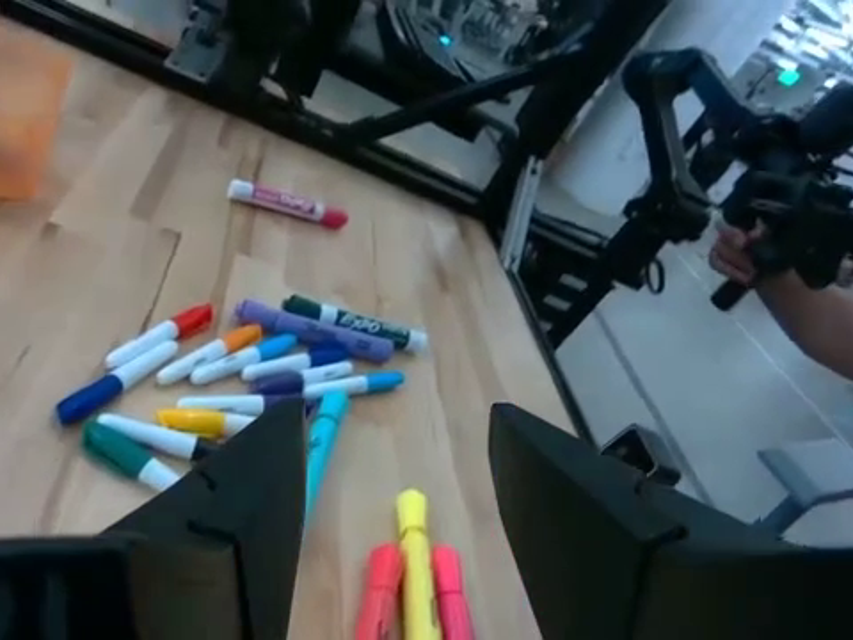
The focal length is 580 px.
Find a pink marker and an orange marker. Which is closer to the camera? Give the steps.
Pink marker: at (251, 194), depth ≈ 53.0 cm
Orange marker: at (244, 336), depth ≈ 38.2 cm
Depths: 38.2 < 53.0
Closer: orange marker
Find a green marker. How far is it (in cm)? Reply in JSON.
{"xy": [409, 338], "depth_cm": 46.3}
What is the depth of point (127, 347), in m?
0.331
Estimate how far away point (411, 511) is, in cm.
33.0
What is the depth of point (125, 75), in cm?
61.4
